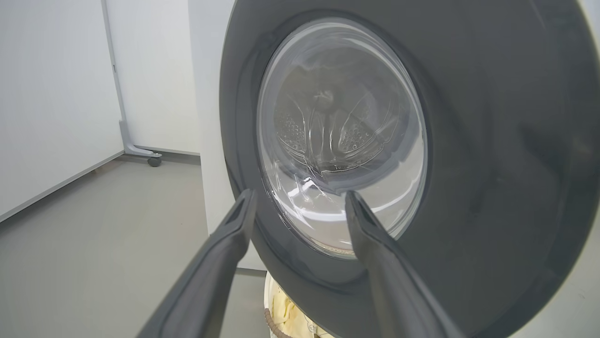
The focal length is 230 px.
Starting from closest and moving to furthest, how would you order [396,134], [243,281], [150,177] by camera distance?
[396,134]
[243,281]
[150,177]

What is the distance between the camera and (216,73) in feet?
1.372

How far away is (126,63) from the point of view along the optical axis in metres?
0.985

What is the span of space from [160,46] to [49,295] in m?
0.924

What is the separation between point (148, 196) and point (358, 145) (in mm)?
870

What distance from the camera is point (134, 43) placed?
3.111ft

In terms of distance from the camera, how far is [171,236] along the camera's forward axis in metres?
0.742

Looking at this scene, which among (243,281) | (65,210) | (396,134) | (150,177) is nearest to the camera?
(396,134)

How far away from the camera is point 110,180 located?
101.7 centimetres

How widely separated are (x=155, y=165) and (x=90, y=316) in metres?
0.787

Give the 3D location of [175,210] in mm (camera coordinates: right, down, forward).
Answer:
(-472, 174, 860)

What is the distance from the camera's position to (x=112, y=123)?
1.028 metres

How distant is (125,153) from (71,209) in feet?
1.323

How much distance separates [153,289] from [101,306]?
113 millimetres

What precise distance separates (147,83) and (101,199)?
52.9 cm

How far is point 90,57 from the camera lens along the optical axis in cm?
86.6

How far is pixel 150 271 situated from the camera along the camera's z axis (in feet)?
2.031

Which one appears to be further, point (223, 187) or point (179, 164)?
point (179, 164)

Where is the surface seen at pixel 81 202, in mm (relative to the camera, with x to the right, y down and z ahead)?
(-847, 147, 858)

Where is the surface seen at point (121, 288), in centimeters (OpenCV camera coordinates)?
(-45.8, 31.9, 56.7)

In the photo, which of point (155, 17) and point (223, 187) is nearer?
point (223, 187)

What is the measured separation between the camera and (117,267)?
0.619 m

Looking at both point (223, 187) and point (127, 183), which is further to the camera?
point (127, 183)
